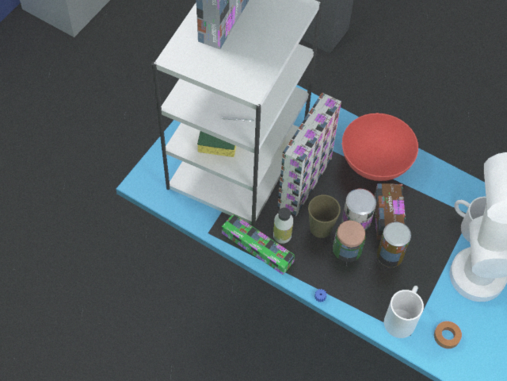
The bowl seen at [379, 146] is at a depth of two hundred forty-eight centimetres.
The photo places pixel [391, 167] at a depth of two hundred forty-four centimetres.
Looking through the camera, pixel [271, 102] is about two hundred twelve centimetres away.
The camera sees the can seen at [394, 244] at a depth of two hundred twenty centimetres.
When the box seen at [257, 244] and pixel [307, 33] are compared by camera distance, the farther is pixel [307, 33].
